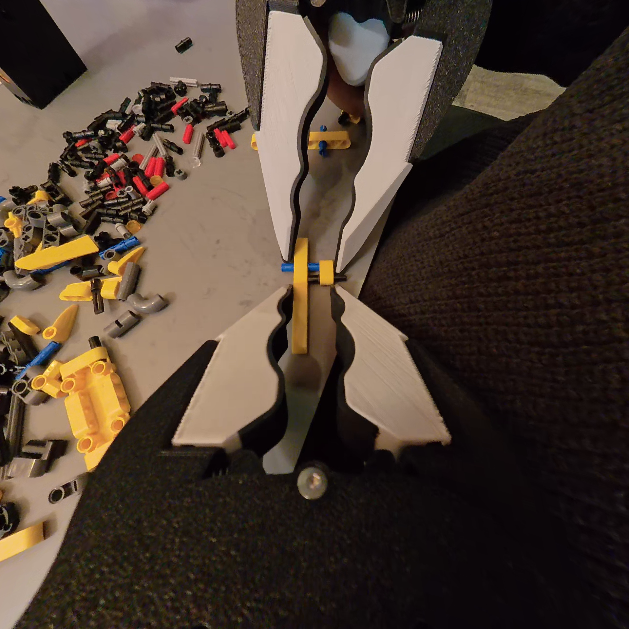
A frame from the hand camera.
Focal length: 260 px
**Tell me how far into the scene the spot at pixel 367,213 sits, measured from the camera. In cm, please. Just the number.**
13.2

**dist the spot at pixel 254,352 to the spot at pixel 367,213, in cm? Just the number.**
9.0

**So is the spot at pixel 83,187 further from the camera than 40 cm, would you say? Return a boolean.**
False

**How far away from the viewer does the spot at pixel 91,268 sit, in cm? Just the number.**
15.9

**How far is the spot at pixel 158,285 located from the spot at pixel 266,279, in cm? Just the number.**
6.7

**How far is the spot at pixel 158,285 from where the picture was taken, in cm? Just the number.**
16.2

